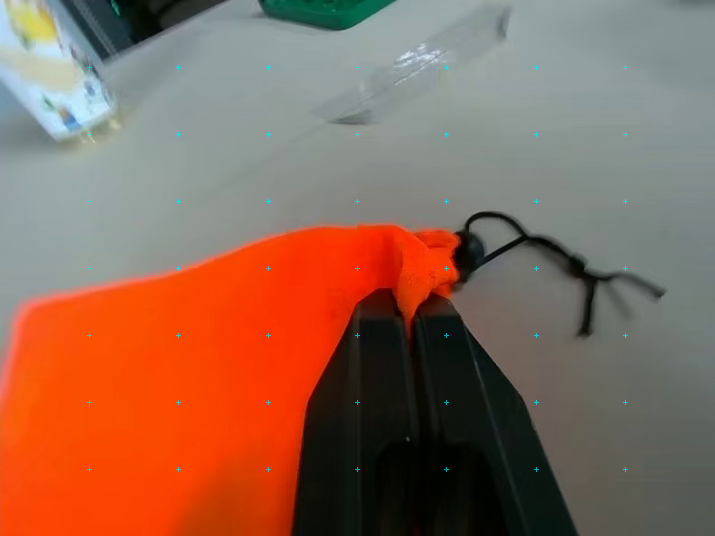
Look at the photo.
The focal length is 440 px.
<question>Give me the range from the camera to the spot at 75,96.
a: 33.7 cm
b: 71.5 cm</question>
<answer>a</answer>
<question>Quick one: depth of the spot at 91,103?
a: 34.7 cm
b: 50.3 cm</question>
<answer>a</answer>
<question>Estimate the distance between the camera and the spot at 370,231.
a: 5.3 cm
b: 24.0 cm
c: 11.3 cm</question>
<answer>c</answer>
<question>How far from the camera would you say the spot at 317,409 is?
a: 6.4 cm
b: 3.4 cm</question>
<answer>a</answer>
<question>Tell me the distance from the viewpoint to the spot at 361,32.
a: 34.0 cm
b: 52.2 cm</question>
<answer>a</answer>
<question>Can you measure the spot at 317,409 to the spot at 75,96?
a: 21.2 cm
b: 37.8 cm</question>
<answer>b</answer>
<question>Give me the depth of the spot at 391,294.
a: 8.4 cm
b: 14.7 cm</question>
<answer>a</answer>
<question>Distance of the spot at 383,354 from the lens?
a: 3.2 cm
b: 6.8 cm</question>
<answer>b</answer>
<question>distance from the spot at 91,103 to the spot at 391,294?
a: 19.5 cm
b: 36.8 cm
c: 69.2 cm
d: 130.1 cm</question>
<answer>b</answer>
